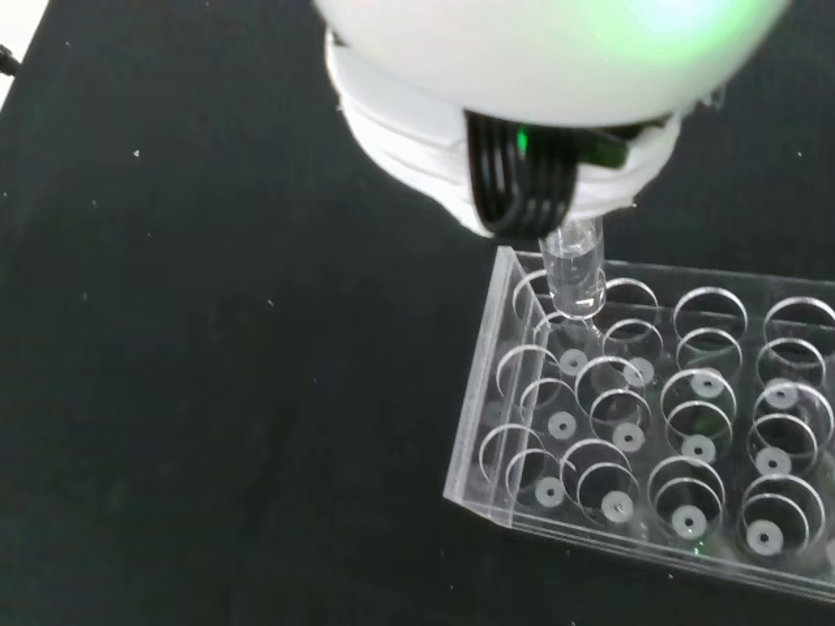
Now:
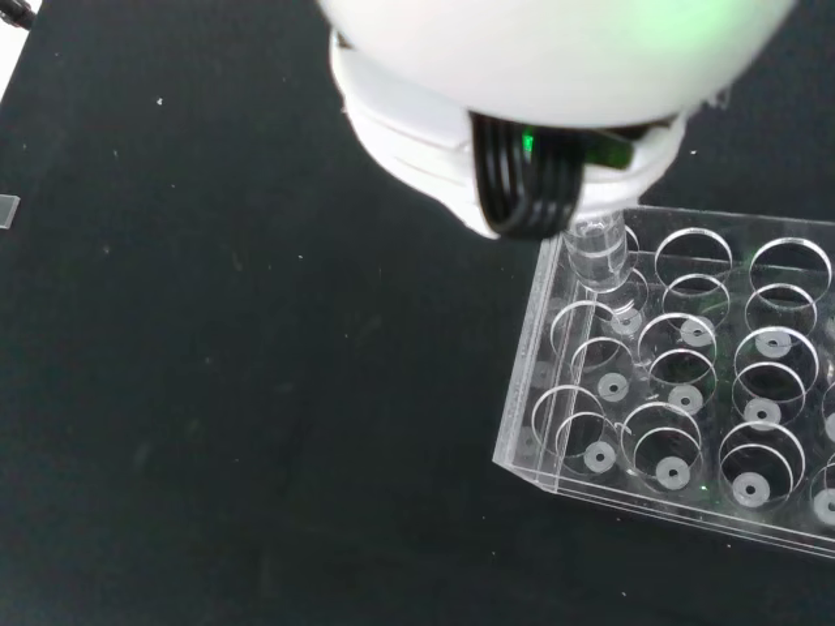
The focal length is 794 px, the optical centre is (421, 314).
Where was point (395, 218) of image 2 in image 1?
[359, 267]
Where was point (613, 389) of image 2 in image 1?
[562, 427]
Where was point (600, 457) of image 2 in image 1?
[551, 492]
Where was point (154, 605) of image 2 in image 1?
out of view
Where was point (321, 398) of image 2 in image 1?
[287, 439]
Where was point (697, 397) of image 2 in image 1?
[639, 434]
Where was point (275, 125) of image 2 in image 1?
[246, 179]
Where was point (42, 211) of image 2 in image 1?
[18, 261]
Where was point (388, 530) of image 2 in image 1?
[350, 566]
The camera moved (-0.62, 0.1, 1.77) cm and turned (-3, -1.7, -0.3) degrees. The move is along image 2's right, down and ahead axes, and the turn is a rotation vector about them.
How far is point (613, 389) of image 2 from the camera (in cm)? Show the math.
In image 1: (562, 427)
Lens distortion: small
Without the rotation = (562, 427) rotated by (3, 1.7, 0.3) degrees = (585, 386)
Disparity in x = 585 - 613 = -28 px
Pixels from centre = 585 - 421 = 164 px
Depth = (focal length * move right - pixels from centre * move ahead) / disparity = (794 * (-0.62) - 164 * 1.77) / (-28) = (-492.28 - 290.28) / (-28) = -782.56 / (-28) = 27.9 cm
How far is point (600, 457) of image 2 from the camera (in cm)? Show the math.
In image 1: (551, 492)
Lens distortion: small
Without the rotation = (551, 492) rotated by (3, 1.7, 0.3) degrees = (573, 450)
Disparity in x = 573 - 600 = -27 px
Pixels from centre = 573 - 421 = 152 px
Depth = (focal length * move right - pixels from centre * move ahead) / disparity = (794 * (-0.62) - 152 * 1.77) / (-27) = (-492.28 - 269.04) / (-27) = -761.32 / (-27) = 28.2 cm
